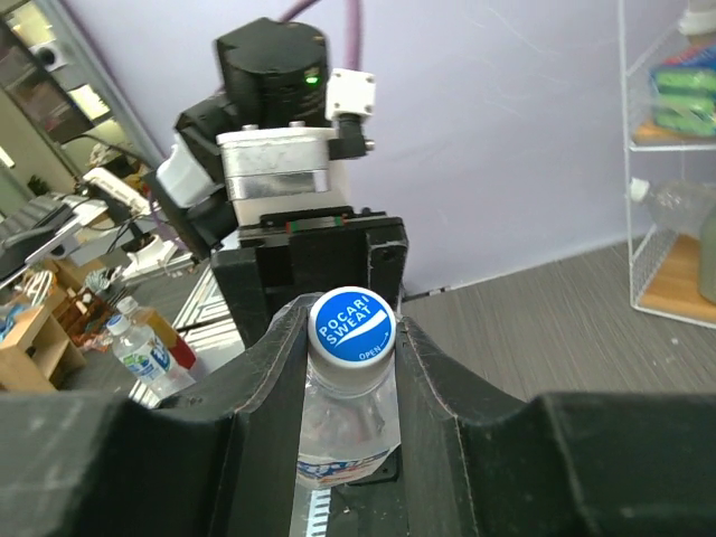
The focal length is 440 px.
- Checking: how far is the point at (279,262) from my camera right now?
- 23.5cm
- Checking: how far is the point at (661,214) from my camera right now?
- 56.2cm
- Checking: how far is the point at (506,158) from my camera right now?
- 70.8cm
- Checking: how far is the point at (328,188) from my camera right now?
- 18.1cm
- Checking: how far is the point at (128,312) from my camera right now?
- 75.7cm
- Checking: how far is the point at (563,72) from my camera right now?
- 62.8cm
